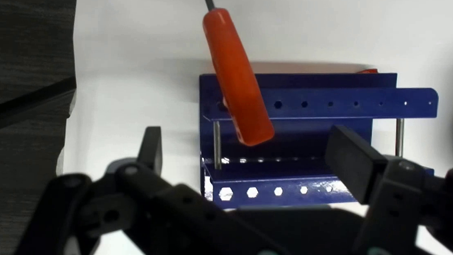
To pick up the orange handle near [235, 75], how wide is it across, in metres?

0.021 metres

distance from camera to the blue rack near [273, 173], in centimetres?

27.1 centimetres

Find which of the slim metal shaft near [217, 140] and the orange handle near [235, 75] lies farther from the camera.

the slim metal shaft

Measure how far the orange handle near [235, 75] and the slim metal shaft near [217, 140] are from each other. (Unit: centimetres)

10.6 centimetres

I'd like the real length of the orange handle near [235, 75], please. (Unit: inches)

3.5 inches

